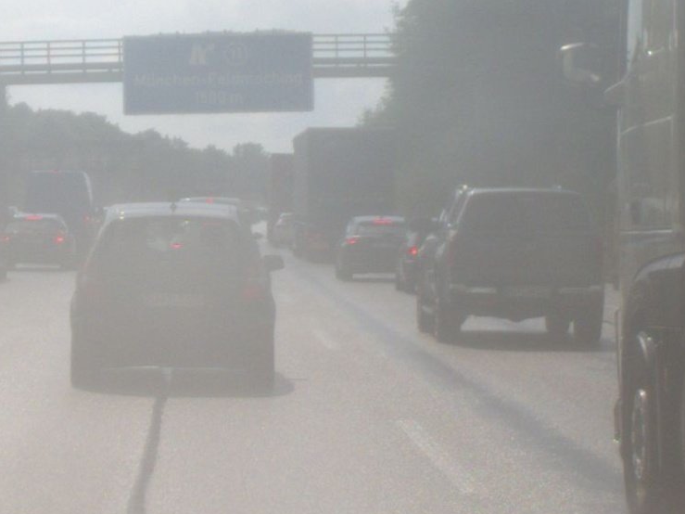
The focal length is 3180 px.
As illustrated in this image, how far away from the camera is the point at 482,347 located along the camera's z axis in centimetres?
3569

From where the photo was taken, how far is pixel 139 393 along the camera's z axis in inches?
1038

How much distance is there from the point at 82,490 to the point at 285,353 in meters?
9.30

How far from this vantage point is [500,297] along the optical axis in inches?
1405

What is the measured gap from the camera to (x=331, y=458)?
19707mm

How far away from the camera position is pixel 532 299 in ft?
117

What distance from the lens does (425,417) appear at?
23.6 meters

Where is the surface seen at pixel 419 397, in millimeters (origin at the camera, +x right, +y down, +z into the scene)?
(628, 1142, 26025)

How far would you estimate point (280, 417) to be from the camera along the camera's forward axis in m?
23.6

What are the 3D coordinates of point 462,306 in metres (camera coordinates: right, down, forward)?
(1.34, 0.55, 35.80)

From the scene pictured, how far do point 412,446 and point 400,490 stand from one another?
10.4 feet

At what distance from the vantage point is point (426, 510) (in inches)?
645

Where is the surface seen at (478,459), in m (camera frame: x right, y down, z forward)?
(0.84, 1.25, 19.78)

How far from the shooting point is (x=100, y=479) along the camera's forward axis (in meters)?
18.1
